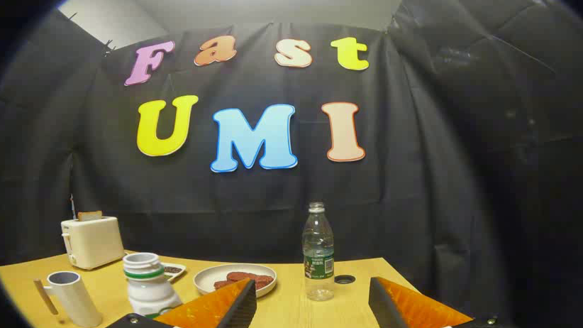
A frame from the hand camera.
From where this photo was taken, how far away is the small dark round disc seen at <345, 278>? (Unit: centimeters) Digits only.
48.9
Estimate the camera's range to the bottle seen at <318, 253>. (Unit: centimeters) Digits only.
39.3
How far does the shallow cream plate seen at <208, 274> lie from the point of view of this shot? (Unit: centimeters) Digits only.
49.3
